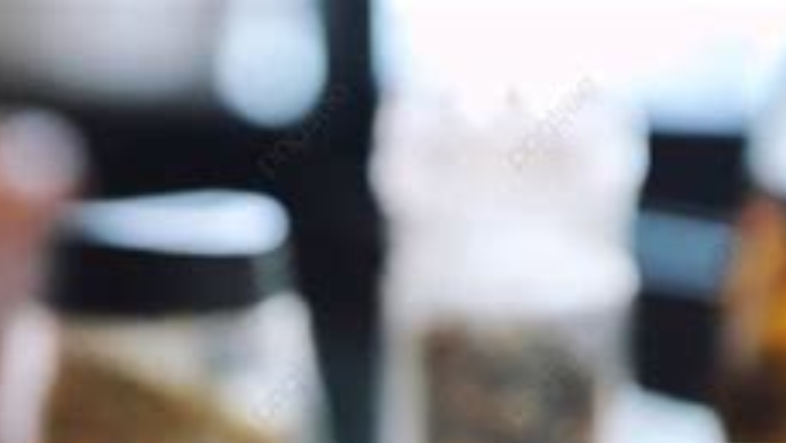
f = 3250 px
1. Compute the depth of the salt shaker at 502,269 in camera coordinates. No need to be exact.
87 cm.
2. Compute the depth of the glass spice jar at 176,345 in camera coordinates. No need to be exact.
83 cm.
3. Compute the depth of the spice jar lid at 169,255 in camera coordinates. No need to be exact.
84 cm.
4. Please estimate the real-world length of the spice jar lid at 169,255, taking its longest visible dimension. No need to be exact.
6 cm.
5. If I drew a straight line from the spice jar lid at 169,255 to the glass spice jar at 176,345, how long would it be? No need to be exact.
2 cm.
